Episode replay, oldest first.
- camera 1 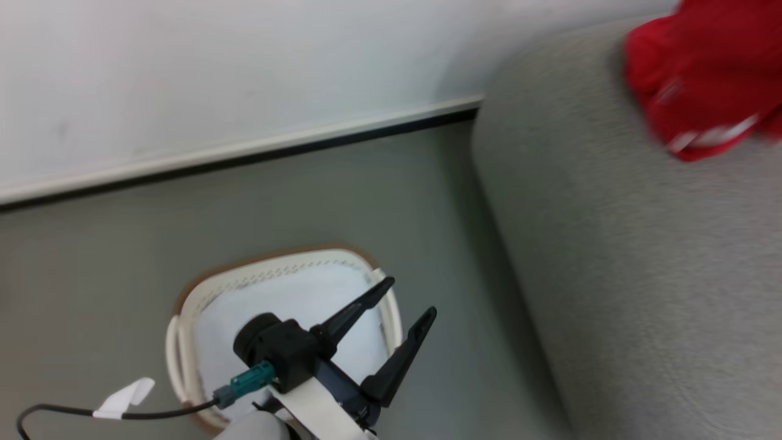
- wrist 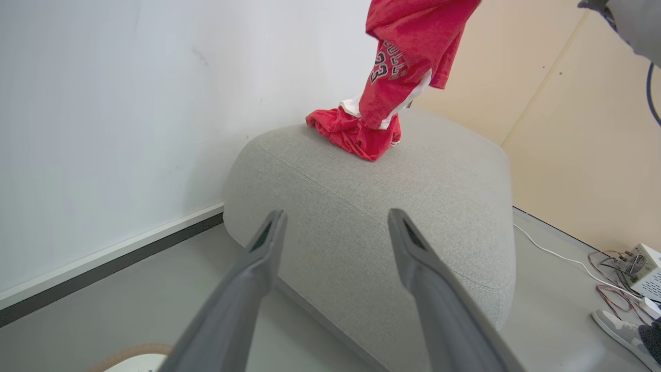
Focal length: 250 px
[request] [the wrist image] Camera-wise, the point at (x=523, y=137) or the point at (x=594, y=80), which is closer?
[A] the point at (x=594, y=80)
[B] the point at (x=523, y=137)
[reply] [A]
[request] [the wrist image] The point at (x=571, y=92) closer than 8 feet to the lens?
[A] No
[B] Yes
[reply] [B]
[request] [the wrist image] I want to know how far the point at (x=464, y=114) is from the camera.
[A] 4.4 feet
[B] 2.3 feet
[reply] [A]
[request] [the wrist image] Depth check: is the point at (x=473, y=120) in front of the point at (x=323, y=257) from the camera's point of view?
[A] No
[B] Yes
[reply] [A]
